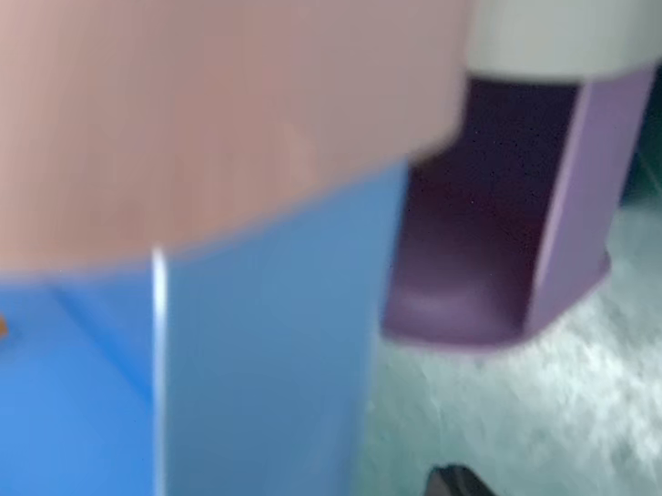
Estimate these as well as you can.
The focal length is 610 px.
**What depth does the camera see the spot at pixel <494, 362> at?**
0.187 metres

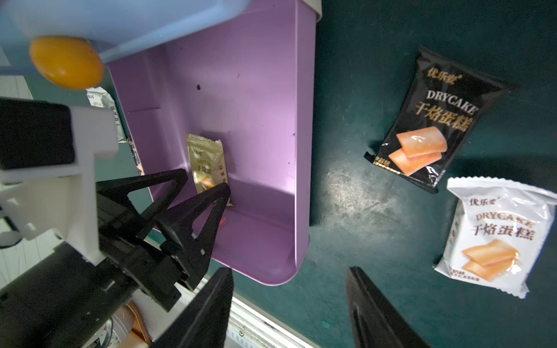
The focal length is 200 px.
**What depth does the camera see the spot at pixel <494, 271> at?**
0.133 metres

